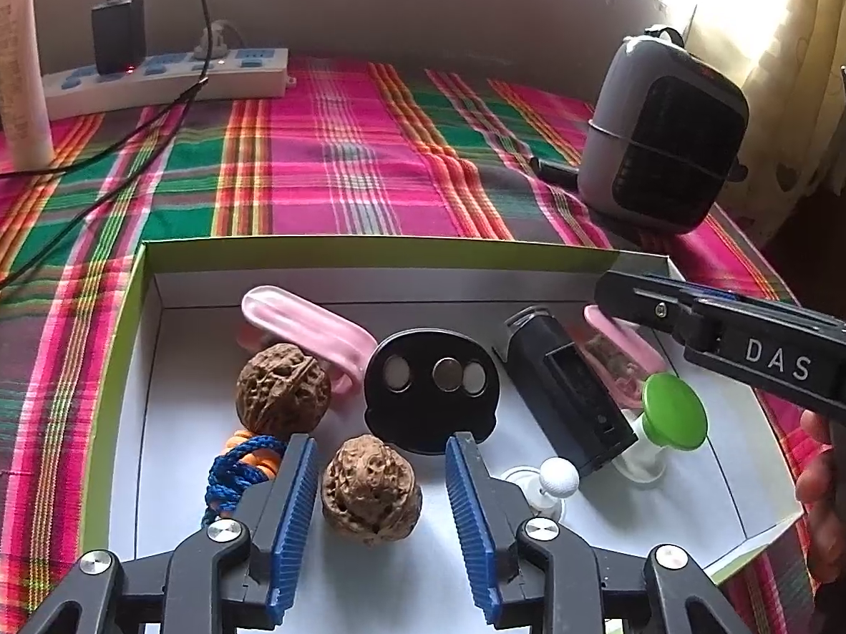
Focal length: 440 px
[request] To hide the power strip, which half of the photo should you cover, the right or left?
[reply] left
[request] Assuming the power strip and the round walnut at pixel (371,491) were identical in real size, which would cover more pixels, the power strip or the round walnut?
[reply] the round walnut
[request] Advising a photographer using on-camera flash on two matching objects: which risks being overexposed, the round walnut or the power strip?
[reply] the round walnut
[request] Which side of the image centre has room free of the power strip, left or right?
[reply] right
